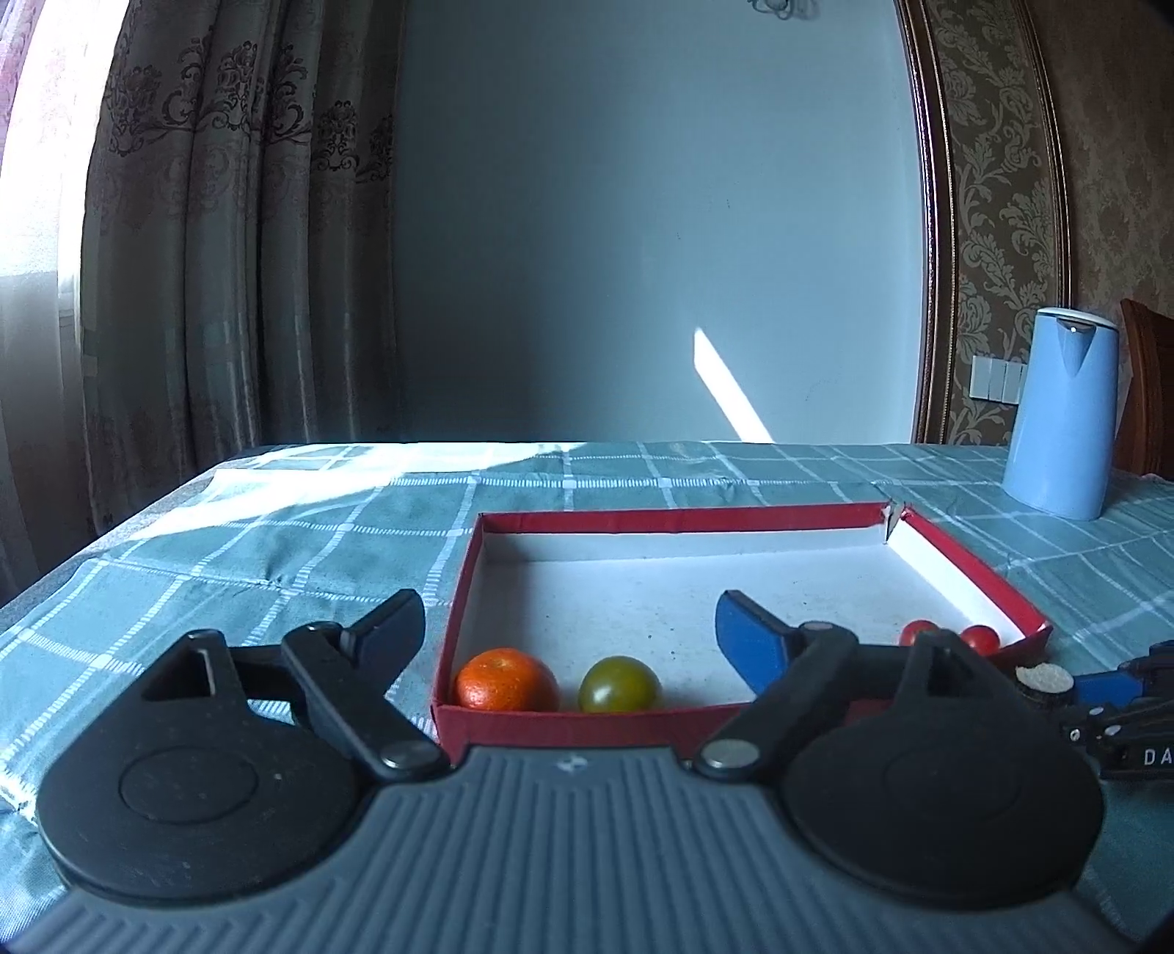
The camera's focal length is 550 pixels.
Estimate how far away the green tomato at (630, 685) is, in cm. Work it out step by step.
Real span ≈ 3.2 cm
Opposite edges: (580, 685), (660, 685)
Apparent span = 660 − 580 = 80 px
Distance from the camera = focal length × real span / apparent span = 550 × 3.2 / 80 = 22.0 cm
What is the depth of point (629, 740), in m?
0.19
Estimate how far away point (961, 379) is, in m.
0.91
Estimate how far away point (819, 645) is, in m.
0.09
